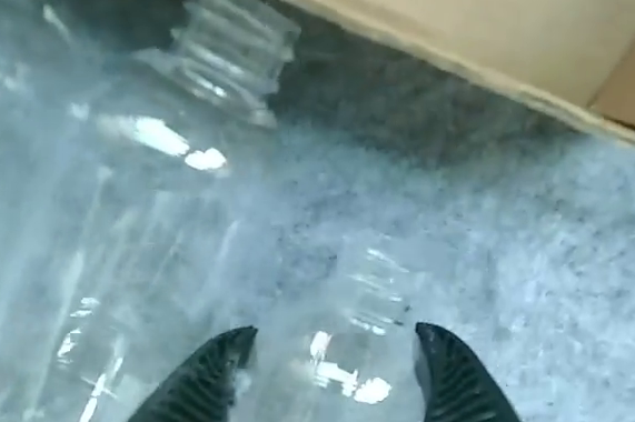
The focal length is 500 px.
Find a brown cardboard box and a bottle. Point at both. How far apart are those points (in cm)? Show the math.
Brown cardboard box: pixel (589, 50), depth ≈ 10.4 cm
Bottle: pixel (165, 147), depth ≈ 11.5 cm
Gap across the image ≈ 9.3 cm
Depth gap = 11.5 - 10.4 = 1.1 cm
Total distance = √(gap across the image² + depth gap²) = √(9.3² + 1.1²) = 9.4 cm
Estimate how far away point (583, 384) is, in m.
0.13
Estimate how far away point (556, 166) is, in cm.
11.4
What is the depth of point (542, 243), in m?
0.12
